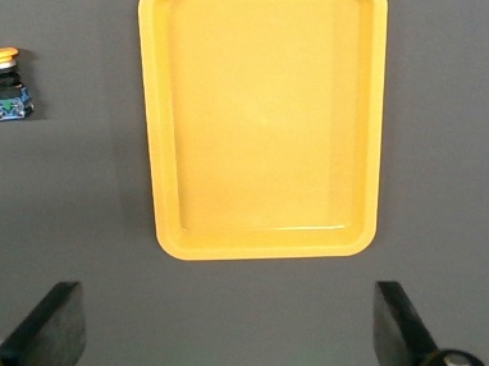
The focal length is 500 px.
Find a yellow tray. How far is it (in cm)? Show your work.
Pixel: (264, 65)
Opposite edges: (147, 118), (380, 115)
Span in the image = sqrt((380 - 147)^2 + (118 - 115)^2) = 233 px
True span ≈ 26.5 cm
Distance = focal length * true span / span in the image = 500 * 26.5 / 233 = 56.9 cm
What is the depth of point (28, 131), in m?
0.591
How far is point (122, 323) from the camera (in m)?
0.663
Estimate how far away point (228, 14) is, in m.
0.555
